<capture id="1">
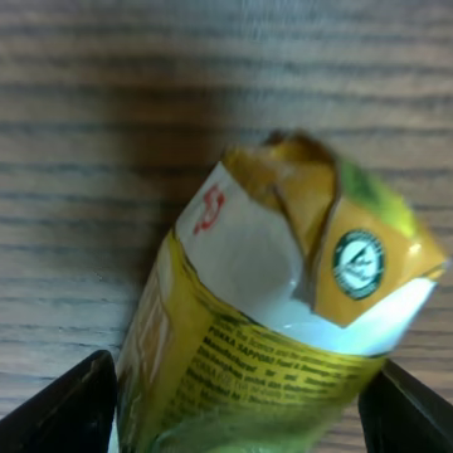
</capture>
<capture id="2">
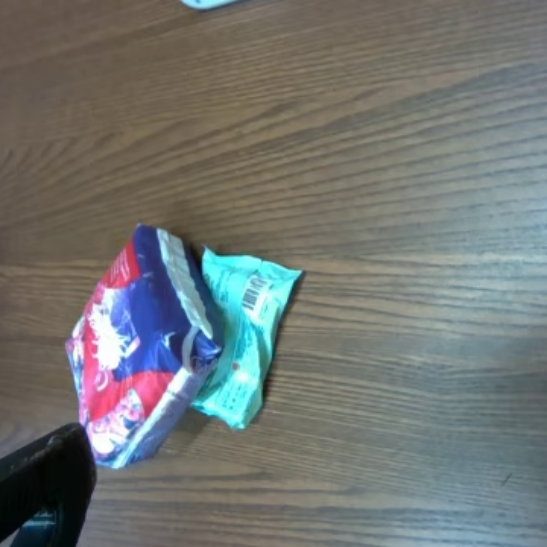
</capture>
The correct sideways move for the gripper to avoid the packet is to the right.
